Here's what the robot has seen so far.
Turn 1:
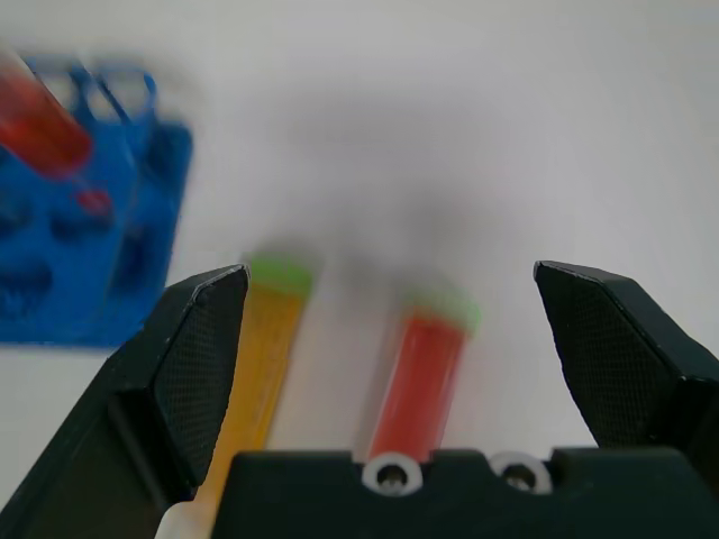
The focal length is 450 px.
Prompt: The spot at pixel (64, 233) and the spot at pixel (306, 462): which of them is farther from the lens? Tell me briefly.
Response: Probably the spot at pixel (64, 233).

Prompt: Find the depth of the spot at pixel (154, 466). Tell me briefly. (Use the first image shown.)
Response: 6.6 cm, roughly.

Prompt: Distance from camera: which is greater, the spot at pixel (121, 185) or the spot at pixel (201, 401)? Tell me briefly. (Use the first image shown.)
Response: The spot at pixel (121, 185) is the more distant one.

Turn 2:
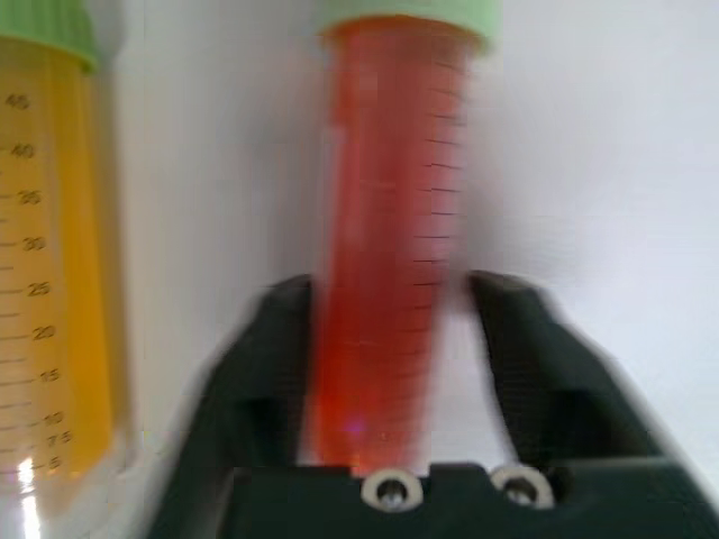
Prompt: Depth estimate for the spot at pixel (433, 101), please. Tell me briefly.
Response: I'd estimate 8.2 cm.

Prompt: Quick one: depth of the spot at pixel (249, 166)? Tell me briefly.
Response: Looks like 11.0 cm.

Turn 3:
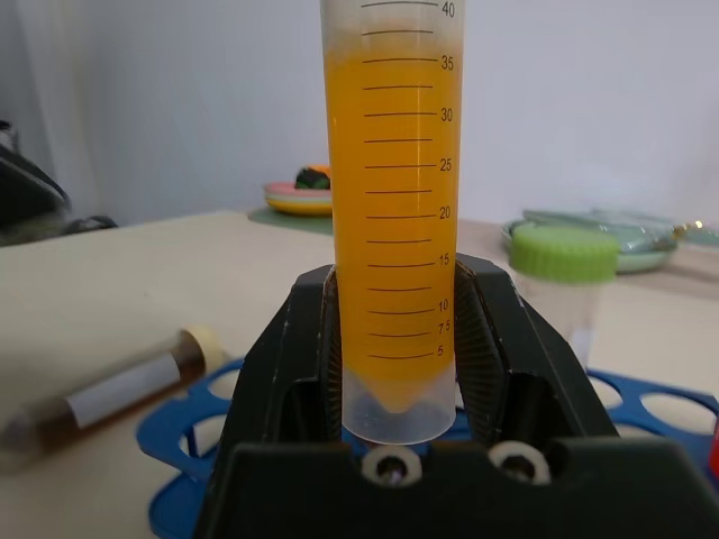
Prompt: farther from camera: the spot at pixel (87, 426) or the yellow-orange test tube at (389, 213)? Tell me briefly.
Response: Farther: the spot at pixel (87, 426)

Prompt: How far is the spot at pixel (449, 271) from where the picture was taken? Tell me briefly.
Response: The depth is 9.5 cm.

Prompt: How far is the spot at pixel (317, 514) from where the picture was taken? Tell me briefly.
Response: Somewhere near 5.2 cm.

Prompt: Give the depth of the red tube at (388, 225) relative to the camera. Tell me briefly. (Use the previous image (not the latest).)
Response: Roughly 8.9 cm.

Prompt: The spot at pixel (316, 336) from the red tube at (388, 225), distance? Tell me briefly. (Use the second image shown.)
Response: I'd say 3.0 cm.

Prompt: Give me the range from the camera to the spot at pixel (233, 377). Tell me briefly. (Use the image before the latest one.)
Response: 7.1 cm.

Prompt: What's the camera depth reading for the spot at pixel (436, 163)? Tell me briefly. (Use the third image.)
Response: 8.8 cm.

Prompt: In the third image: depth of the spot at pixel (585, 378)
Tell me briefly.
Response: 6.4 cm, roughly.

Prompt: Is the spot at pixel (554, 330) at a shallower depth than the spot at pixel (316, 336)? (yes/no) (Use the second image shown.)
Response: Yes.

